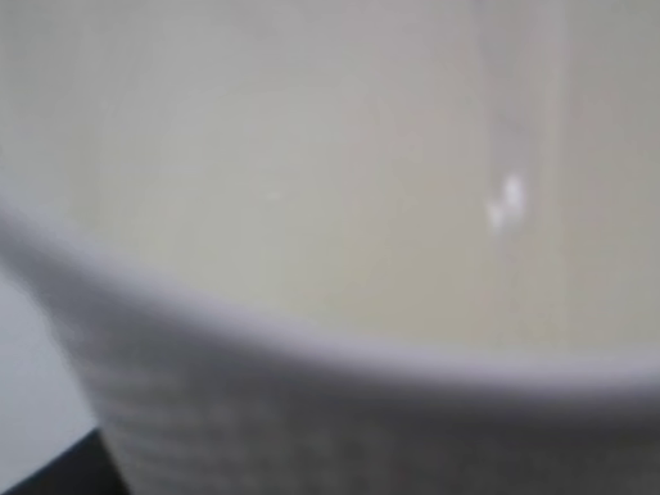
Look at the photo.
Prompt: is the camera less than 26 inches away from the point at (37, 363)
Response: Yes.

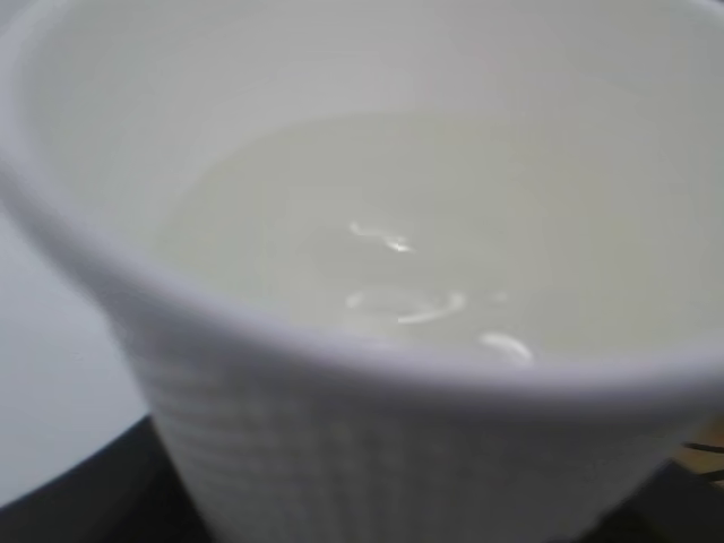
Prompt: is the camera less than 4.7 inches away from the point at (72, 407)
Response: No.

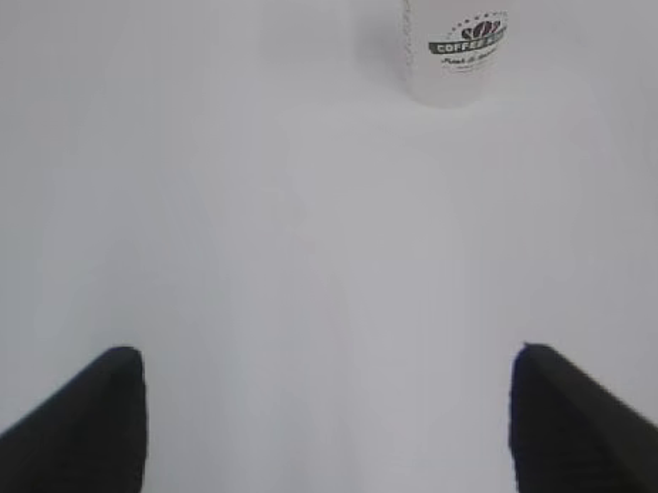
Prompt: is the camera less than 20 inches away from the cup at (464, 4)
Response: Yes.

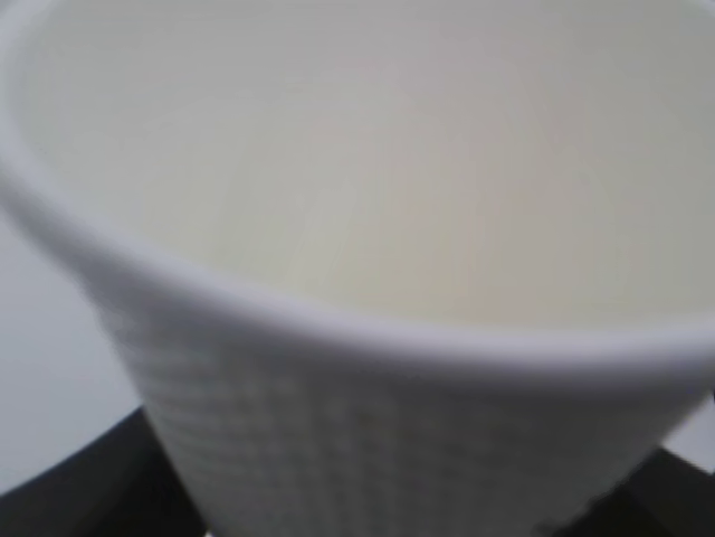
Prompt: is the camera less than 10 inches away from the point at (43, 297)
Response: No.

